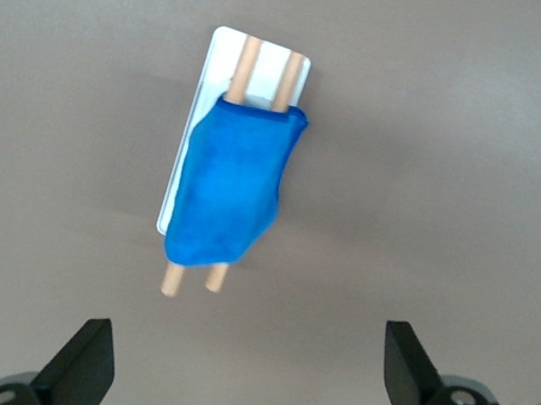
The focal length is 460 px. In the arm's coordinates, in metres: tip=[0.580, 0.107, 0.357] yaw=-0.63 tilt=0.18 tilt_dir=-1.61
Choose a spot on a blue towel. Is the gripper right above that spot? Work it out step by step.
Blue towel: at (241, 144)
Going straight down, the gripper lands at: (236, 180)
Offset right in the image ≈ 0.005 m
Offset up in the image ≈ 0.032 m
Image right, in the arm's axes = (cos(yaw), sin(yaw)) = (cos(-0.63), sin(-0.63)) = (0.808, -0.589)
Image up, in the arm's axes = (-sin(yaw), cos(yaw)) = (0.589, 0.808)
Move = offset right * image right + offset up * image up = 0.005 * (0.808, -0.589) + 0.032 * (0.589, 0.808) = (0.023, 0.023) m
Goal = tip + move = (0.580, 0.107) + (0.023, 0.023) = (0.603, 0.130) m
Length of the move = sqrt(0.023^2 + 0.023^2) = 0.033 m
Lined up (within 0.02 m)? 0.033 >= 0.02, so no
